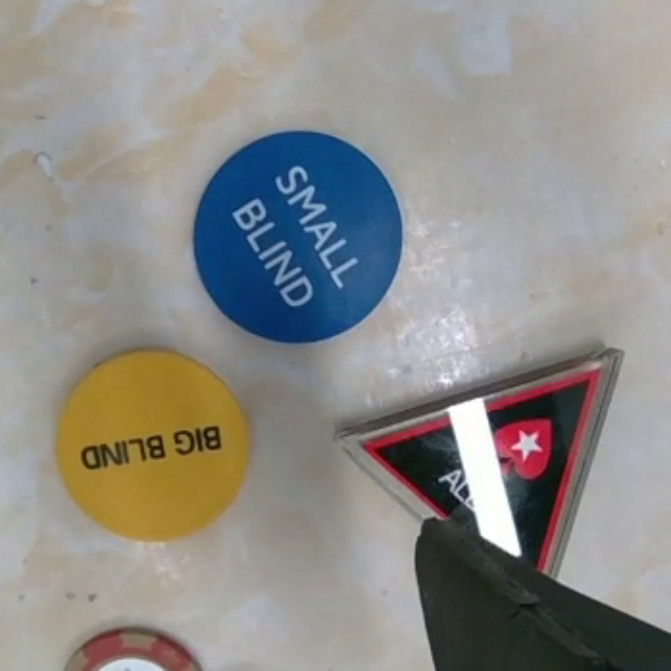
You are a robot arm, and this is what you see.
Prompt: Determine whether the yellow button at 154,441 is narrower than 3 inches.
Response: yes

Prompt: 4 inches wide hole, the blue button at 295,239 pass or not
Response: yes

